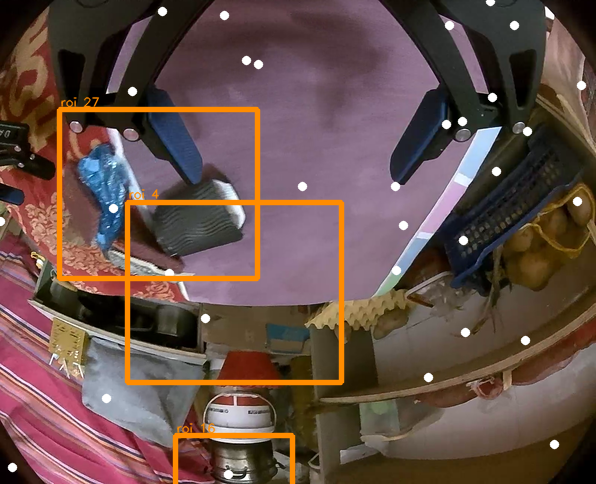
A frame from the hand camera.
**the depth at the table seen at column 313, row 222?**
9.8 inches

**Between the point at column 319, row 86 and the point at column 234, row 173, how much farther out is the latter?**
2.3 inches

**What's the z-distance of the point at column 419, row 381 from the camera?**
16.7 inches

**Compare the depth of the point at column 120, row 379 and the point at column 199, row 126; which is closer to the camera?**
The point at column 199, row 126

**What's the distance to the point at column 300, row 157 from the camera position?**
7.2 inches

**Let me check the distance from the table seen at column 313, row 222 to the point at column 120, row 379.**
33.0 inches

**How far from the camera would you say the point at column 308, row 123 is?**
6.2 inches

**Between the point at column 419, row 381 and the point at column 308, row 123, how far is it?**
22.4 inches

